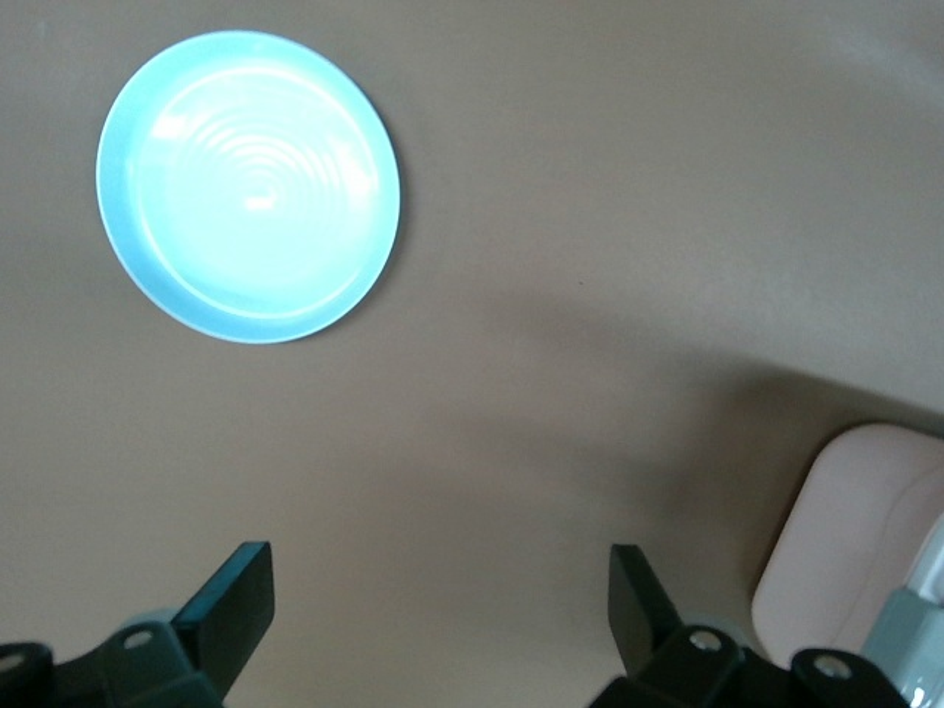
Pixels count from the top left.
To fit around the blue plate seen at (247, 177), the fingers should spread 18.4cm.
The distance between the lens and the blue plate seen at (247, 177) is 36.0cm.
